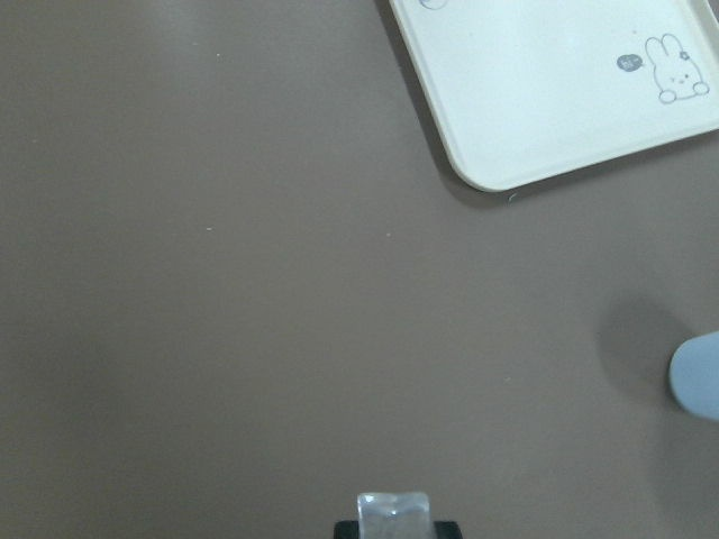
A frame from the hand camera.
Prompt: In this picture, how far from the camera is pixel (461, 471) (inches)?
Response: 13.2

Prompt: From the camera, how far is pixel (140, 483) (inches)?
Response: 11.4

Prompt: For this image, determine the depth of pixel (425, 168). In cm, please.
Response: 37.7

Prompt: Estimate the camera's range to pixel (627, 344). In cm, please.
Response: 38.7

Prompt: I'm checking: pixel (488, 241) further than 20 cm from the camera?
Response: yes

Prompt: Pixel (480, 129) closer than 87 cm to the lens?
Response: yes

